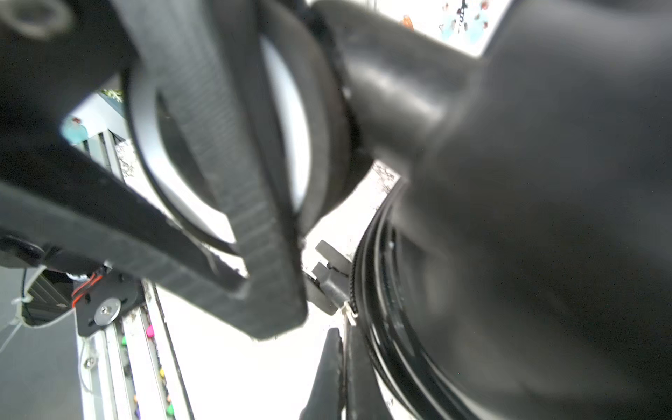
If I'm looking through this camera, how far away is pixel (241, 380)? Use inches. 9.8 inches from the camera.
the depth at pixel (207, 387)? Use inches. Maybe 9.8 inches.
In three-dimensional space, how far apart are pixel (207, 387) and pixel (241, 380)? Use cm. It comes to 3.7 centimeters.
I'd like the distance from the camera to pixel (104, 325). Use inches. I'd say 11.2 inches.
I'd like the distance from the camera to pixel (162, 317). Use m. 0.292 meters or so.
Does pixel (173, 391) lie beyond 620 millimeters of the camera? No.
